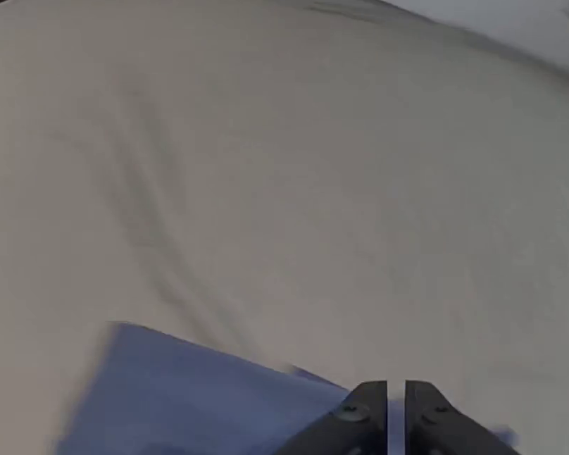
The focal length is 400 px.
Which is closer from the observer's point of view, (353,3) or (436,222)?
(436,222)

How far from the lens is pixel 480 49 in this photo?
3.341ft

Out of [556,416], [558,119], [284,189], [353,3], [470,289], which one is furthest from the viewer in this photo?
[353,3]

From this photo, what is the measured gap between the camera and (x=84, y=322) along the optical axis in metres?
0.256

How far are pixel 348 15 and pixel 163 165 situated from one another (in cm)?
79.8

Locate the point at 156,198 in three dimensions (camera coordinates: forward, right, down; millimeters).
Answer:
(350, -115, -25)

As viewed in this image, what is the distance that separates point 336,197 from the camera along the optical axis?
0.391 m

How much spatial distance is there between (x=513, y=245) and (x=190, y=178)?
340 millimetres

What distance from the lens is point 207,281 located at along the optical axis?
0.977 feet

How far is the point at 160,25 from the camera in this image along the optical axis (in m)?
0.663

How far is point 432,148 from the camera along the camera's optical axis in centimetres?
49.6

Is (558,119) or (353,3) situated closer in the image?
(558,119)

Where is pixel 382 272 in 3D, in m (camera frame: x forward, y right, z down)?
(0.328, 0.081, 0.038)

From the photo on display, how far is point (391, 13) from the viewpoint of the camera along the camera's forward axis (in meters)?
1.086

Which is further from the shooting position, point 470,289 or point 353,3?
point 353,3

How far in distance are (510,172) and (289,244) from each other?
1.186 feet

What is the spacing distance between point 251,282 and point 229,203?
87 millimetres

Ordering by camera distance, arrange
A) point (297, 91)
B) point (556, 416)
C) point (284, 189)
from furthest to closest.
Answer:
point (297, 91)
point (284, 189)
point (556, 416)

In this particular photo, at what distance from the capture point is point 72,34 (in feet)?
1.940

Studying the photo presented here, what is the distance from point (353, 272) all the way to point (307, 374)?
0.101m

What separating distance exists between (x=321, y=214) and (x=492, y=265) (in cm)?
17.6

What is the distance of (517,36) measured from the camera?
1132mm

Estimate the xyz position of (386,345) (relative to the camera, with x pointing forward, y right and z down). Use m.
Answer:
(0.278, 0.072, 0.087)
